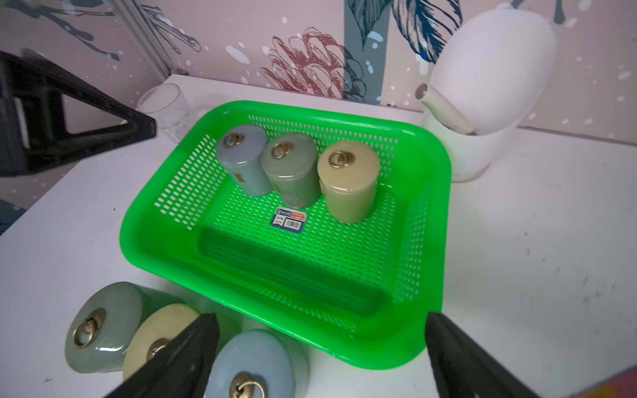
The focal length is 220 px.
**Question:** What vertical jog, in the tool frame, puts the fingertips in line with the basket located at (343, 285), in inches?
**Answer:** 5.8 in down

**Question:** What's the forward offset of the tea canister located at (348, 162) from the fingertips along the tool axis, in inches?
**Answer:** Approximately 8.3 in

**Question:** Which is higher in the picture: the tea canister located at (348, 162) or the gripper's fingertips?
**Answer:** The tea canister located at (348, 162)

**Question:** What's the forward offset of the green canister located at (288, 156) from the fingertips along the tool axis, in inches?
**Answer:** Approximately 9.1 in

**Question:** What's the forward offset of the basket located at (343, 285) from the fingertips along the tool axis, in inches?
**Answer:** Approximately 6.3 in

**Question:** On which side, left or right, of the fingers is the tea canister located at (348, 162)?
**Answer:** Right

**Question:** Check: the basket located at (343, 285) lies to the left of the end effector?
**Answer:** No

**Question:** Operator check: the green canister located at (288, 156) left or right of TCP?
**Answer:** Left

